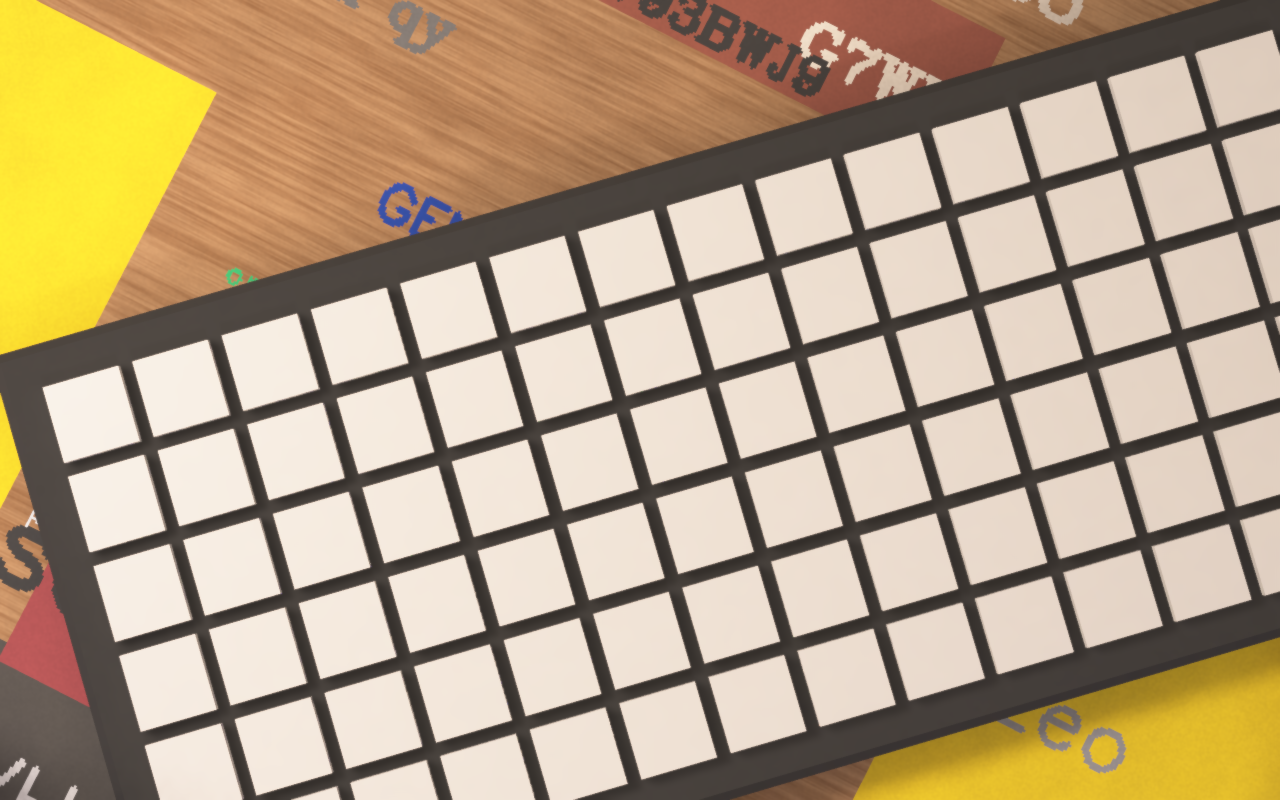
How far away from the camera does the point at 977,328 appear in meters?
0.624

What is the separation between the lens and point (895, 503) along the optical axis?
2.030ft

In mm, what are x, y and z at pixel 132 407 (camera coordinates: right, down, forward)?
(-104, 2, 621)

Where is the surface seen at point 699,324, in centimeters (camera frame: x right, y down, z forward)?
(1.2, -1.6, 62.3)

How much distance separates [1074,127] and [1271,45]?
0.044 m

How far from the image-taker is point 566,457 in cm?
61.9

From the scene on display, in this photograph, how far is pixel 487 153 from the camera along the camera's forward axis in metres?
0.638

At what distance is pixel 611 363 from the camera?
2.042 feet

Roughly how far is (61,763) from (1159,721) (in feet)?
0.754

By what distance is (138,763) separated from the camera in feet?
2.028

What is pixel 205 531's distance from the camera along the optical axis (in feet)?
2.035

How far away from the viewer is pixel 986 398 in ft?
2.044

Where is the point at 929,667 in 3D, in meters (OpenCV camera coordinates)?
(0.059, 0.055, 0.618)

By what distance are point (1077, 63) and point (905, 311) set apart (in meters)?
0.063

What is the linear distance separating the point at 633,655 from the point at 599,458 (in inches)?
1.61

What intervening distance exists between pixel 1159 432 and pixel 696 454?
9.5 centimetres

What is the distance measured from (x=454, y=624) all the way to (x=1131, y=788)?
5.76 inches

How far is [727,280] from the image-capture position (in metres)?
0.623
